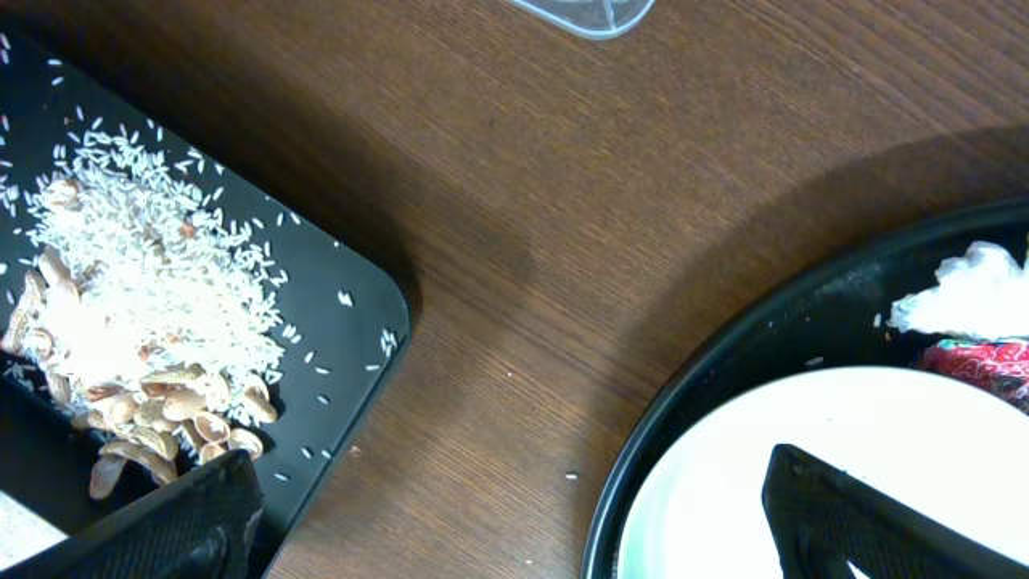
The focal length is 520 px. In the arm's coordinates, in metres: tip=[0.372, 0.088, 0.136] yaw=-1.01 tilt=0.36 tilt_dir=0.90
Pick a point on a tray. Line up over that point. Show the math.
Tray: at (55, 102)
Going straight down, the gripper lands at: (553, 328)
Offset right in the picture ≈ -0.235 m
Offset up in the picture ≈ 0.103 m
Picture right, in the arm's axes = (cos(yaw), sin(yaw)) = (cos(-1.01), sin(-1.01)) = (0.532, -0.847)
Picture up, in the arm's axes = (-sin(yaw), cos(yaw)) = (0.847, 0.532)
Move = offset right × picture right + offset up × picture up = -0.235 × (0.532, -0.847) + 0.103 × (0.847, 0.532) = (-0.038, 0.254) m
Target = tip + move = (0.372, 0.088) + (-0.038, 0.254) = (0.334, 0.342) m
Length of the move = √((-0.038)² + 0.254²) = 0.257 m
Lined up to begin with (within 0.02 m)? 0.257 ≥ 0.02, so no
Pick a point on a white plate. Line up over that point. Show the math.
White plate: at (909, 428)
Going straight down, the gripper lands at: (553, 328)
Offset right in the picture ≈ 0.150 m
Offset up in the picture ≈ -0.036 m
Picture right, in the arm's axes = (cos(yaw), sin(yaw)) = (cos(-1.01), sin(-1.01)) = (0.532, -0.847)
Picture up, in the arm's axes = (-sin(yaw), cos(yaw)) = (0.847, 0.532)
Move = offset right × picture right + offset up × picture up = 0.150 × (0.532, -0.847) + (-0.036) × (0.847, 0.532) = (0.049, -0.146) m
Target = tip + move = (0.372, 0.088) + (0.049, -0.146) = (0.421, -0.058) m
Length of the move = √(0.049² + (-0.146)²) = 0.154 m
Lined up to begin with (within 0.02 m)? 0.154 ≥ 0.02, so no
